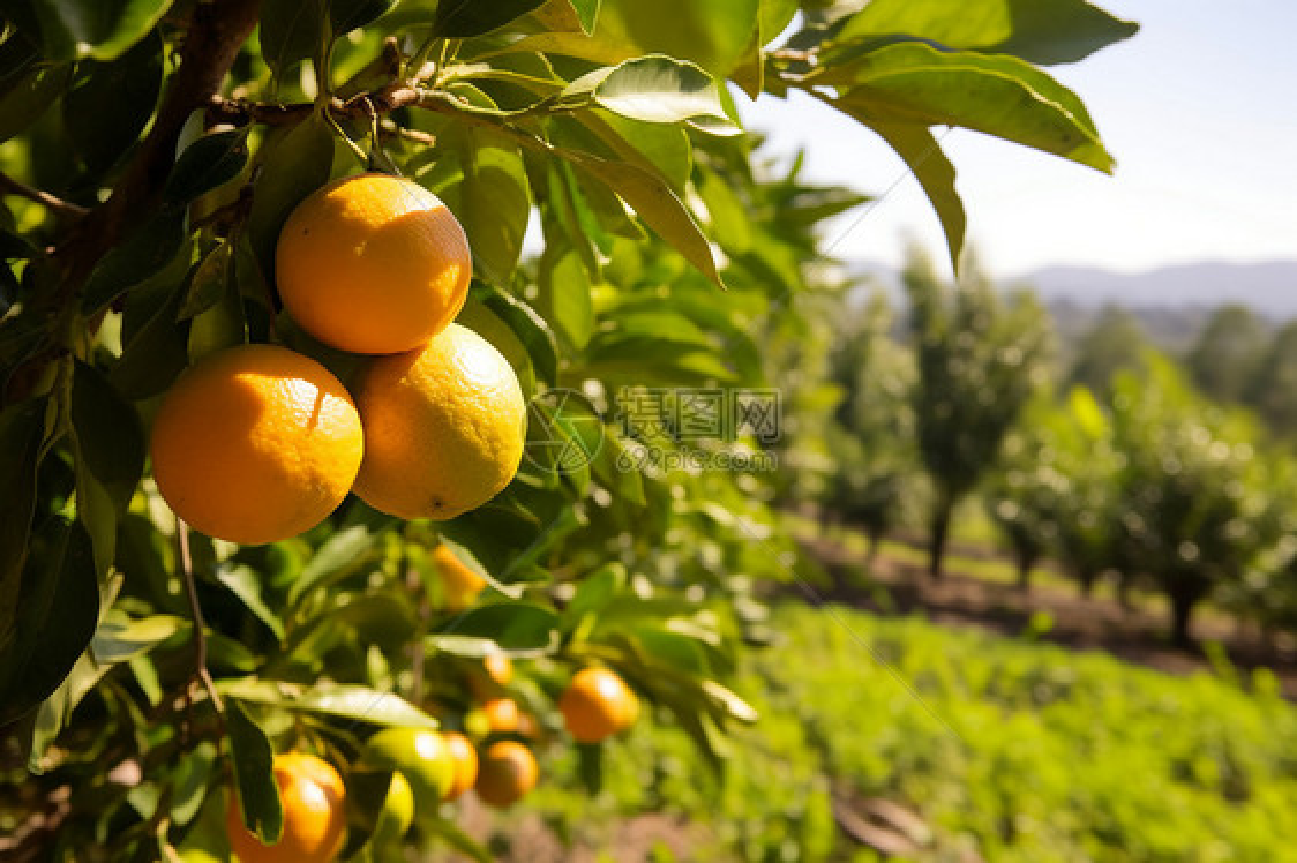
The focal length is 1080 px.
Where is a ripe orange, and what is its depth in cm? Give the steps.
Location: (257, 444)
Endpoints: (153, 467), (358, 423)
Apparent span = sqrt((358 - 153)^2 + (467 - 423)^2) = 210 px
Physical span ≈ 7.4 cm
Depth = focal length * physical span / apparent span = 1080 * 7.4 / 210 = 38.1 cm
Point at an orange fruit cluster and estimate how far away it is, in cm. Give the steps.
Location: (395, 404)
Endpoints: (211, 534), (465, 238)
Apparent span = sqrt((465 - 211)^2 + (534 - 238)^2) = 390 px
Physical span ≈ 13.8 cm
Depth = focal length * physical span / apparent span = 1080 * 13.8 / 390 = 38.2 cm
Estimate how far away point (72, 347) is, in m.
0.42
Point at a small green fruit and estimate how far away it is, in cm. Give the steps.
Location: (414, 762)
Endpoints: (375, 734), (448, 788)
Apparent span = sqrt((448 - 375)^2 + (788 - 734)^2) = 91 px
Physical span ≈ 4.8 cm
Depth = focal length * physical span / apparent span = 1080 * 4.8 / 91 = 57.0 cm
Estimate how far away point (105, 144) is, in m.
0.49
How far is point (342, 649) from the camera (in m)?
0.64
